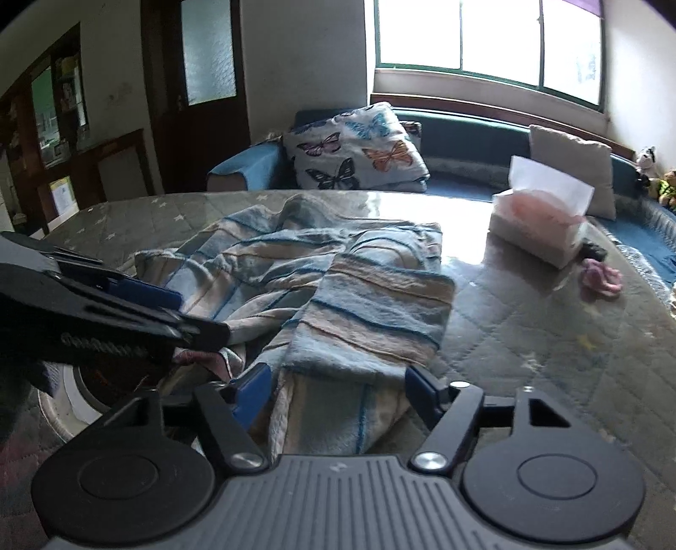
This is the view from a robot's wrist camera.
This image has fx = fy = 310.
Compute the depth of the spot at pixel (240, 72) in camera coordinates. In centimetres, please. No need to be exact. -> 161 centimetres
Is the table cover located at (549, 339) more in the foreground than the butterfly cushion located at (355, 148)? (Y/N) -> Y
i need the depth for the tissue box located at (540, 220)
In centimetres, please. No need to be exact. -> 32 centimetres
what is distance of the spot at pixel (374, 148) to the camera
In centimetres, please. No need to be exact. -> 138 centimetres
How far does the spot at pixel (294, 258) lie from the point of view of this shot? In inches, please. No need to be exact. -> 13 inches
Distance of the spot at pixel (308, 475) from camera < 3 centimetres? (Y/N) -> N
